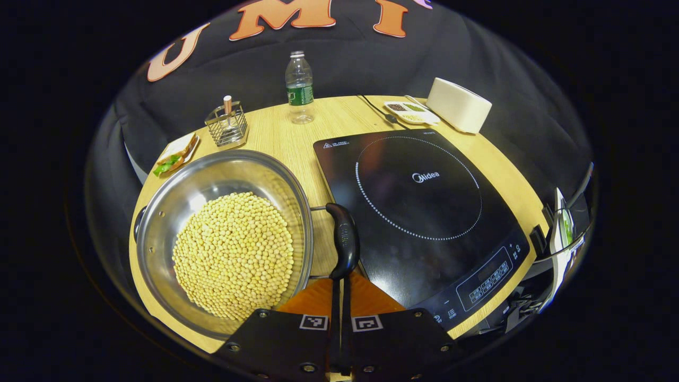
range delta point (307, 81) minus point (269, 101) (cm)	-19
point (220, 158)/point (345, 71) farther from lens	point (345, 71)
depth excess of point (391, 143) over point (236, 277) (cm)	10
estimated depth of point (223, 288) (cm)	13
